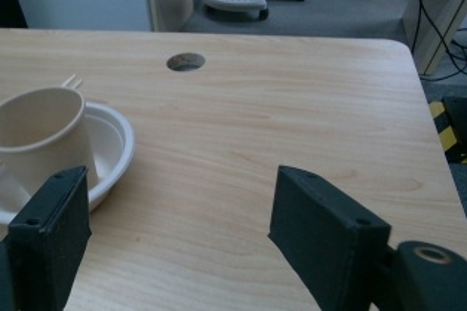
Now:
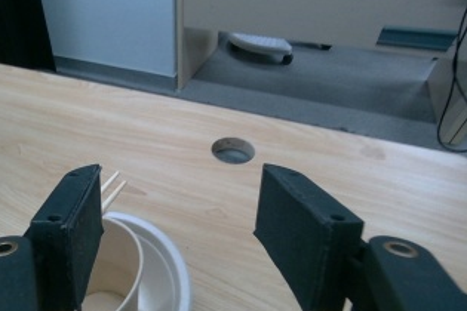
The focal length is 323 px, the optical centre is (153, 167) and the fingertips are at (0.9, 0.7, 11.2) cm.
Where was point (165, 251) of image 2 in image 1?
[117, 123]
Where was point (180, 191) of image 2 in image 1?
[137, 97]
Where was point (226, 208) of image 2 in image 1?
[177, 102]
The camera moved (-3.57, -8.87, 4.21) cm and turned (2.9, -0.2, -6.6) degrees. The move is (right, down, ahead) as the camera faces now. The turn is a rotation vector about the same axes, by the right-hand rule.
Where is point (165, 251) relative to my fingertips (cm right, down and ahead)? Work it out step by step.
Match in image 1: (117, 123)
Lens distortion: small
Corrected for the turn = (117, 123) rotated by (-2.9, 0.2, 6.6) degrees = (123, 136)
Parallax in y = 136 - 251 = -115 px
Pixels from centre = 136 - 167 = -31 px
Depth = (focal length * move down - pixels from centre * move ahead) / parallax = (323 * (-8.87) - (-31) * 4.21) / (-115) = (-2865.01 - (-130.51)) / (-115) = -2734.5 / (-115) = 23.8 cm
Right of the camera = (x - centre x) * depth / focal length = (165 - 153) * 23.8 / 323 = 0.9 cm
Down from the camera = (y - centre y) * depth / focal length = (251 - 167) * 23.8 / 323 = 6.2 cm
Offset = (right, down, depth) - fingertips = (0.9, 6.2, 23.8) - (0.9, 0.7, 11.2) = (0.0, 5.5, 12.6) cm
Would the fingertips close on that exact spot? no
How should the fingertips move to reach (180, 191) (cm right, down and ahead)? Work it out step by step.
Match in image 1: (137, 97)
Lens distortion: small
Corrected for the turn = (137, 97) rotated by (-2.9, 0.2, 6.6) degrees = (145, 113)
Parallax in y = 113 - 191 = -78 px
Pixels from centre = 113 - 167 = -54 px
Depth = (focal length * move down - pixels from centre * move ahead) / parallax = (323 * (-8.87) - (-54) * 4.21) / (-78) = (-2865.01 - (-227.34)) / (-78) = -2637.67 / (-78) = 33.8 cm
Right of the camera = (x - centre x) * depth / focal length = (180 - 153) * 33.8 / 323 = 2.8 cm
Down from the camera = (y - centre y) * depth / focal length = (191 - 167) * 33.8 / 323 = 2.5 cm
Offset = (right, down, depth) - fingertips = (2.8, 2.5, 33.8) - (0.9, 0.7, 11.2) = (1.9, 1.8, 22.6) cm
Would the fingertips close on that exact spot? no
